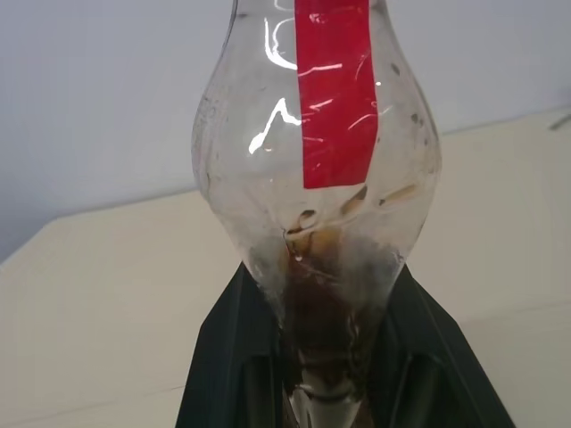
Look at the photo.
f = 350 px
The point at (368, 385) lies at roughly 7 cm from the camera.
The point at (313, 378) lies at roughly 7 cm from the camera.
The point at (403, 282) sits 7 cm from the camera.
